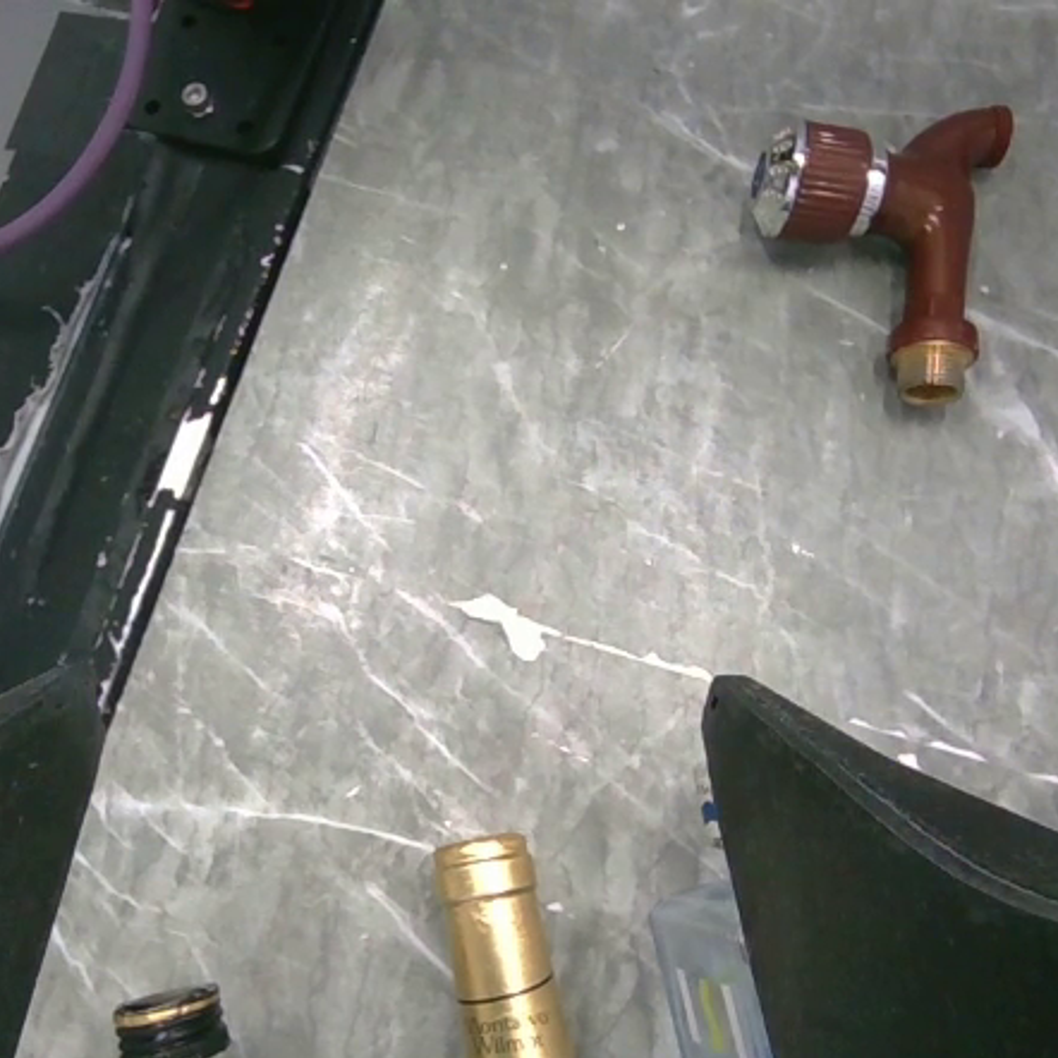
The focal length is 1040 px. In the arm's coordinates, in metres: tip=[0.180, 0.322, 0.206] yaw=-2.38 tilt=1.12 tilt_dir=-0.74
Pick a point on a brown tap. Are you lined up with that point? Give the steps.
Brown tap: pixel (843, 190)
Spot straight below the gripper: (498, 773)
Error right in the image ≈ 0.117 m
Error up in the image ≈ 0.183 m
Image right, in the arm's axes = (cos(yaw), sin(yaw)) = (cos(-2.38), sin(-2.38)) = (-0.724, -0.690)
Image up, in the arm's axes = (-sin(yaw), cos(yaw)) = (0.690, -0.724)
Move = error right × image right + error up × image up = 0.117 × (-0.724, -0.690) + 0.183 × (0.690, -0.724) = (0.042, -0.213) m
New position = tip + move = (0.180, 0.322) + (0.042, -0.213) = (0.222, 0.109) m
Length of the move = √(0.042² + (-0.213)²) = 0.217 m
Lined up (within 0.02 m)? 0.217 ≥ 0.02, so no
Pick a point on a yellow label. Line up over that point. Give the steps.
Yellow label: pixel (518, 1040)
Spot straight below the gripper: (498, 773)
Error right in the image ≈ 0.009 m
Error up in the image ≈ -0.072 m
Image right, in the arm's axes = (cos(yaw), sin(yaw)) = (cos(-2.38), sin(-2.38)) = (-0.724, -0.690)
Image up, in the arm's axes = (-sin(yaw), cos(yaw)) = (0.690, -0.724)
Move = error right × image right + error up × image up = 0.009 × (-0.724, -0.690) + (-0.072) × (0.690, -0.724) = (-0.056, 0.046) m
New position = tip + move = (0.180, 0.322) + (-0.056, 0.046) = (0.124, 0.368) m
Length of the move = √((-0.056)² + 0.046²) = 0.072 m
Lined up before the move (within 0.02 m)? 0.072 ≥ 0.02, so no
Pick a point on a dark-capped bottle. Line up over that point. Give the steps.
Dark-capped bottle: pixel (173, 1040)
Spot straight below the gripper: (498, 773)
Error right in the image ≈ -0.079 m
Error up in the image ≈ -0.071 m
Image right, in the arm's axes = (cos(yaw), sin(yaw)) = (cos(-2.38), sin(-2.38)) = (-0.724, -0.690)
Image up, in the arm's axes = (-sin(yaw), cos(yaw)) = (0.690, -0.724)
Move = error right × image right + error up × image up = -0.079 × (-0.724, -0.690) + (-0.071) × (0.690, -0.724) = (0.008, 0.106) m
New position = tip + move = (0.180, 0.322) + (0.008, 0.106) = (0.188, 0.428) m
Length of the move = √(0.008² + 0.106²) = 0.106 m
Lined up before the move (within 0.02 m)? 0.106 ≥ 0.02, so no
